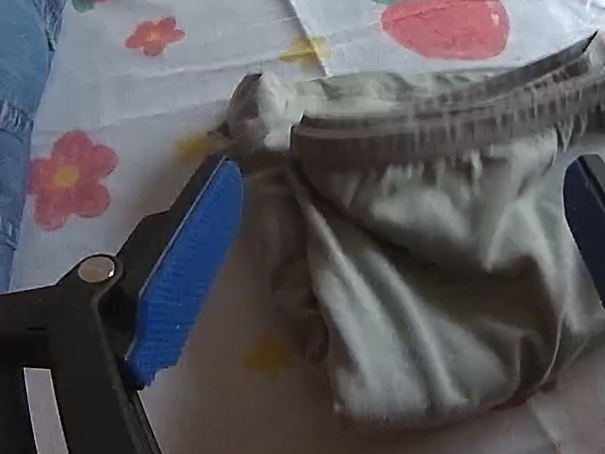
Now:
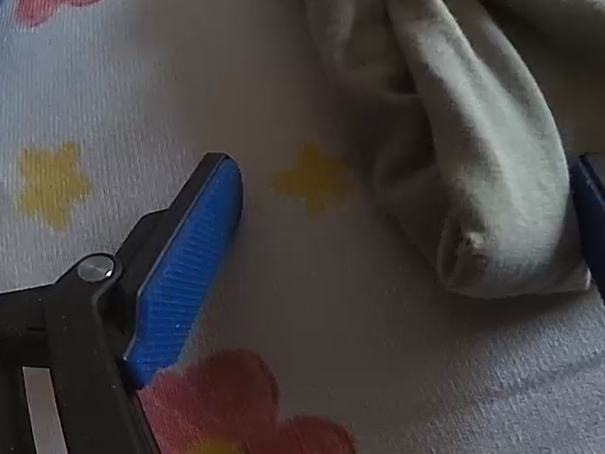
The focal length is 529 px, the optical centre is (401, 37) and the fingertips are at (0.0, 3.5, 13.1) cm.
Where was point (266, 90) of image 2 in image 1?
[231, 296]
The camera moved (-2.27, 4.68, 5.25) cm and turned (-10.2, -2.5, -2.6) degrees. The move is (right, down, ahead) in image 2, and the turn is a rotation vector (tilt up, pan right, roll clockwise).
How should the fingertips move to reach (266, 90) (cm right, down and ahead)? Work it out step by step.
Same point in image 1: (231, 296)
Lens distortion: too large to triangulate
Depth: about 13.7 cm
Right of the camera = (x - centre x) * depth / focal length = (266 - 401) * 13.7 / 529 = -3.5 cm
Down from the camera = (y - centre y) * depth / focal length = (90 - 37) * 13.7 / 529 = 1.4 cm
From the fingertips = (right, down, depth) - fingertips = (-3.5, 1.4, 13.7) - (0.0, 3.5, 13.1) = (-3.5, -2.1, 0.6) cm
Between the fingers? maybe
